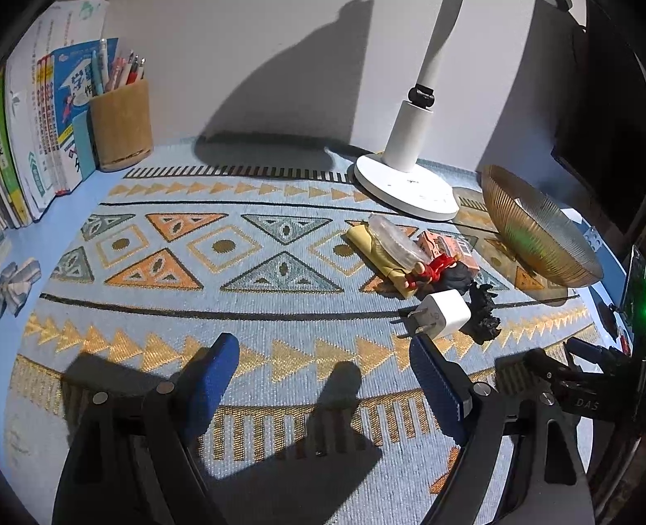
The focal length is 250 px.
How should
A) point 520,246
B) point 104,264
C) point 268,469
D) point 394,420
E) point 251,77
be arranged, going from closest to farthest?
point 268,469 → point 394,420 → point 104,264 → point 520,246 → point 251,77

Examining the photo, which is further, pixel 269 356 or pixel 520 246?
pixel 520 246

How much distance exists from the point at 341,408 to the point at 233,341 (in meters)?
0.069

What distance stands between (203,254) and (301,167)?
189mm

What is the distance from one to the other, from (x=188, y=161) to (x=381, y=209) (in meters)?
0.256

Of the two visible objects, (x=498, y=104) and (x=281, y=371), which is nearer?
(x=281, y=371)

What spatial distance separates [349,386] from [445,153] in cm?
43.2

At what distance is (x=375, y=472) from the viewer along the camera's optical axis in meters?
0.097

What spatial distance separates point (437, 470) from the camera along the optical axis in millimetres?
97

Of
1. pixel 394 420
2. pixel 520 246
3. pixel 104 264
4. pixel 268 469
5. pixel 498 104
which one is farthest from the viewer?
pixel 498 104

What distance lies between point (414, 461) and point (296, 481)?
0.217ft

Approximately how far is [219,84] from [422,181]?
328 mm

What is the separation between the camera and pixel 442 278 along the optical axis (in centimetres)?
17.6

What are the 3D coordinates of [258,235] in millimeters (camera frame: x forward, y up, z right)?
(207, 23, -54)

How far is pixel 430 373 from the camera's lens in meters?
0.088

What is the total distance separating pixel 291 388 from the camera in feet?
0.411

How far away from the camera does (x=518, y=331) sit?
18.5 cm

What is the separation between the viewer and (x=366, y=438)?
11.1cm

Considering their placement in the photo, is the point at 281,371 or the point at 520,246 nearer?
the point at 281,371

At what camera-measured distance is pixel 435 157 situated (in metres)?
0.401

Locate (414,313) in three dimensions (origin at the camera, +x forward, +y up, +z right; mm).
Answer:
(171, -36, 66)

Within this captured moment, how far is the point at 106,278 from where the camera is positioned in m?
0.142

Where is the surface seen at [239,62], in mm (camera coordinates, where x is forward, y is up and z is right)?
(258, 282, -117)
